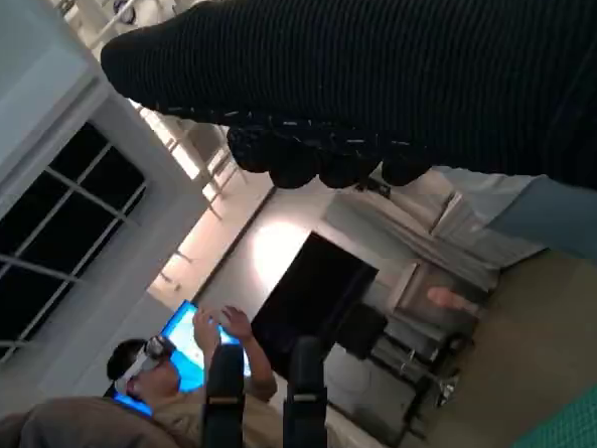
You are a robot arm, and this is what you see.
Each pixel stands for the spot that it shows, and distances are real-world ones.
line length the point at <386, 346> to the point at <369, 215>: 1.5 meters.
range to the point at <330, 273>: 4.2 meters.
the point at <386, 346> compared to the point at <369, 215>, nearer: The point at <386, 346>.
